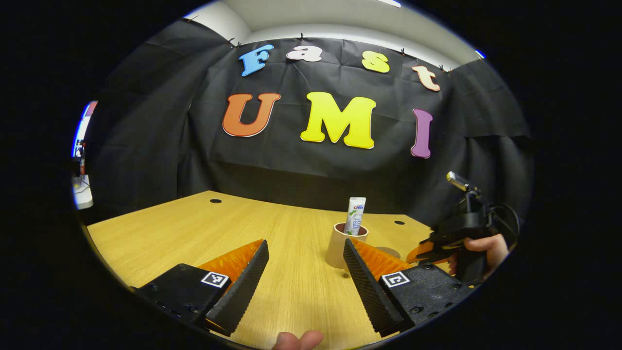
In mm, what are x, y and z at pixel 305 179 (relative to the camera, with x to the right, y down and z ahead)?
(-21, 5, 708)

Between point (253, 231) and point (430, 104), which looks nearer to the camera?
point (253, 231)

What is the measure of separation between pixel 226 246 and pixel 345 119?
724mm

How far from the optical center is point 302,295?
180 millimetres

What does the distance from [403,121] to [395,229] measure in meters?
0.608

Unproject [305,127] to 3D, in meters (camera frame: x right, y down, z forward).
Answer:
(-0.023, -0.274, 0.691)

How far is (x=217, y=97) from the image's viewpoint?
64.6 centimetres

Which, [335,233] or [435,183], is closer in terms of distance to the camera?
[335,233]

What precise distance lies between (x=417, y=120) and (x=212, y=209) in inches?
42.29

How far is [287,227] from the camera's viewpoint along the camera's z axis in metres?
0.459

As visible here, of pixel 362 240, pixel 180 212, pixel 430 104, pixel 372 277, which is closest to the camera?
pixel 372 277

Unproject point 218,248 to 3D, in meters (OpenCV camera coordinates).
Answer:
(-0.198, 0.170, 0.263)

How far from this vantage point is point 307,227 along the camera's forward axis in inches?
18.86

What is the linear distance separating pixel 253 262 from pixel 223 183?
740 mm

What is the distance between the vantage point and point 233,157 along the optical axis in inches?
27.30

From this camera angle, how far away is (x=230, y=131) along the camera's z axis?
685 mm

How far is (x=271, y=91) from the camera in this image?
2.257 ft

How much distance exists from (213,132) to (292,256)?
75.8 cm

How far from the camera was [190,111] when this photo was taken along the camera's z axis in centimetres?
59.3

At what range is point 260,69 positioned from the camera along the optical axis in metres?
0.676

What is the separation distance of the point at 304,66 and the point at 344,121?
0.461m

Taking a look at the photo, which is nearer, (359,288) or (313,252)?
(359,288)

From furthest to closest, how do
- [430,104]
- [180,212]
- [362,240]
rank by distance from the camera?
1. [430,104]
2. [180,212]
3. [362,240]
